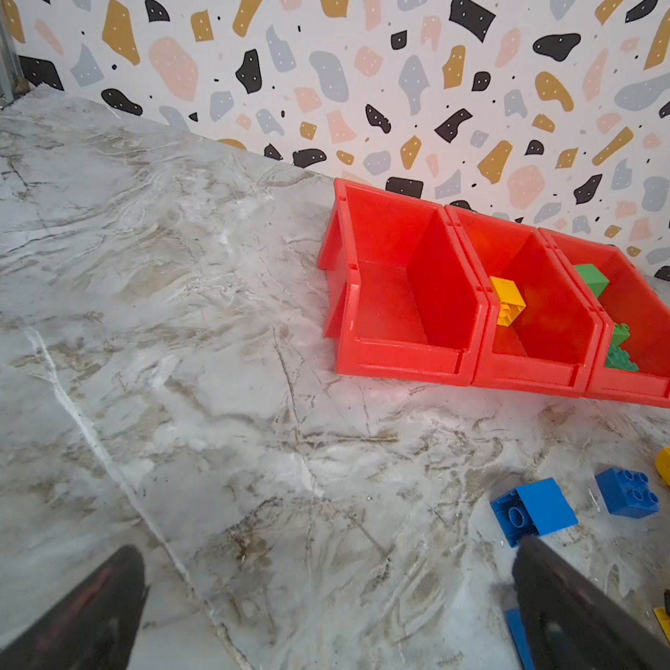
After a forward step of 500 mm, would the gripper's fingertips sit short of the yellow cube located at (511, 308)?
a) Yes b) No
b
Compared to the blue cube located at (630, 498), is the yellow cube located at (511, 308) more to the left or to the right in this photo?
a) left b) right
a
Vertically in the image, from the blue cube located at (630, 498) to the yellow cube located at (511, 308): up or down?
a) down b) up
b
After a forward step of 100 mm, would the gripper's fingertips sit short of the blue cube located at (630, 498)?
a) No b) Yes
b
